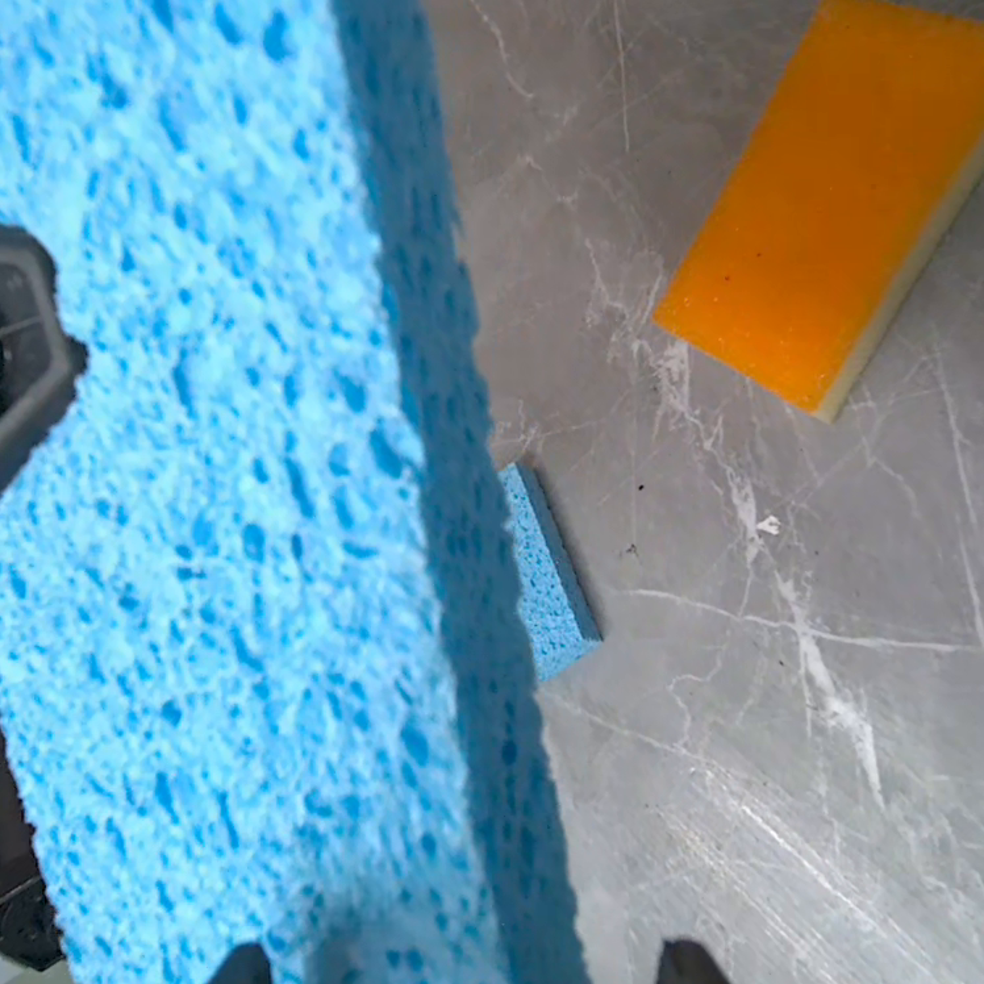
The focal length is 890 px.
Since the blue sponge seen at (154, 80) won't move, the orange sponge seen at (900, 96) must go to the left in the image to meet it.
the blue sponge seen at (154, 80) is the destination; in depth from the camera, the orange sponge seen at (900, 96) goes closer
